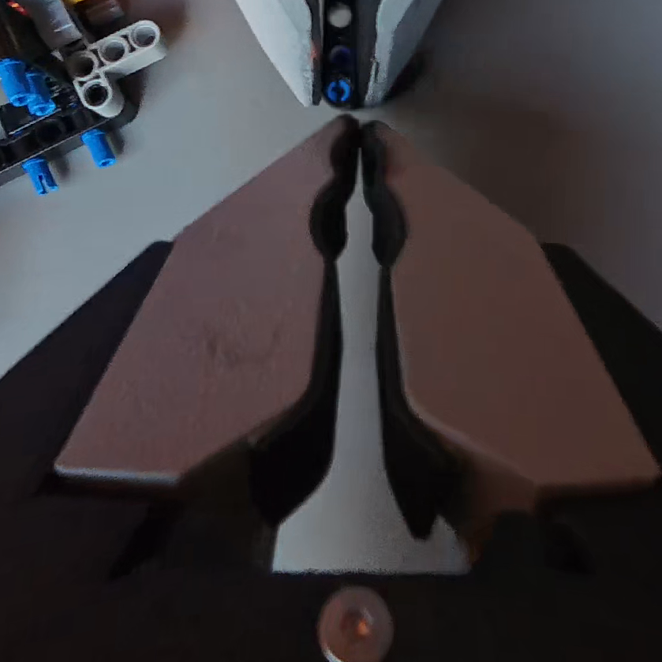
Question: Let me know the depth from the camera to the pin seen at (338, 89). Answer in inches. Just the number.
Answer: 5.4

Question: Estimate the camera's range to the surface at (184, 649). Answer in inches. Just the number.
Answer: 2.2

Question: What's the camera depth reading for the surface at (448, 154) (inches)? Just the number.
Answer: 6.0

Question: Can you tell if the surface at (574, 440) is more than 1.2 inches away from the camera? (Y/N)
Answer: Y

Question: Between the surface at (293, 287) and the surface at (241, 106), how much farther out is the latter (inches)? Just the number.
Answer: 2.6

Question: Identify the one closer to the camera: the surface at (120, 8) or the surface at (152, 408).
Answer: surface at (152, 408)

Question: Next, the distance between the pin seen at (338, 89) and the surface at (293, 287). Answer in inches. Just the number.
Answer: 2.8

